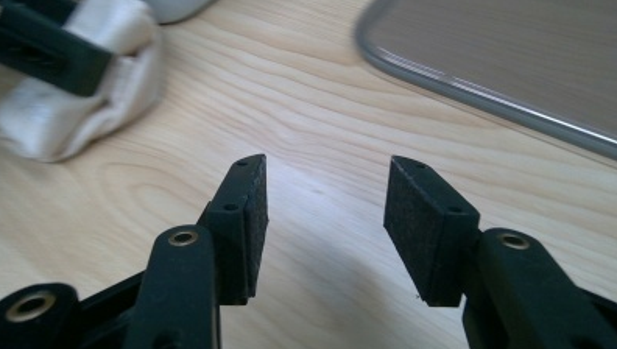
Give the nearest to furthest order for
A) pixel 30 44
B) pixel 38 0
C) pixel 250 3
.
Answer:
pixel 30 44, pixel 38 0, pixel 250 3

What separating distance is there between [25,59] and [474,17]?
0.758 ft

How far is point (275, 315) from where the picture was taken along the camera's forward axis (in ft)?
0.38

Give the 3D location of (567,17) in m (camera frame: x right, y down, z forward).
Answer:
(0.152, -0.092, 0.200)

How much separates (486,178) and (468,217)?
0.288 ft

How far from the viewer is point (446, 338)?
112 millimetres

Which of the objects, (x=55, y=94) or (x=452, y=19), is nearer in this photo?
(x=55, y=94)

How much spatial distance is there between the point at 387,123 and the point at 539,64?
3.62 inches

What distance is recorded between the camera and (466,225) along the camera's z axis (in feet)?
0.23

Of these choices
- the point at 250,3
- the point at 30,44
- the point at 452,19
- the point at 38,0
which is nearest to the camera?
the point at 30,44

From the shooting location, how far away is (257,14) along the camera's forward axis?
21.6 centimetres

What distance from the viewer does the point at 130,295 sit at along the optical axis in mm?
61

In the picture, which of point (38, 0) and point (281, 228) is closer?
point (281, 228)

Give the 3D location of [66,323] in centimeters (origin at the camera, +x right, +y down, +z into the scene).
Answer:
(-3.6, 2.2, 5.0)

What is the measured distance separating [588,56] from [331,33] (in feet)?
0.45

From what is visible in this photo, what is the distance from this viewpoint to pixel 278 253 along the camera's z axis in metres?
0.13

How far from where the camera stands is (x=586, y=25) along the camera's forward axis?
195 mm

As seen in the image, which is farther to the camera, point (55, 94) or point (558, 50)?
point (558, 50)

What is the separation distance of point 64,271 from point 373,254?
0.388 feet

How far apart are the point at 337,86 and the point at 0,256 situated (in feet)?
0.54

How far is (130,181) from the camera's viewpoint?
5.88 inches

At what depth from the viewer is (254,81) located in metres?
0.18

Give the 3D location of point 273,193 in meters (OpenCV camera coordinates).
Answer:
(-0.015, 0.008, 0.143)
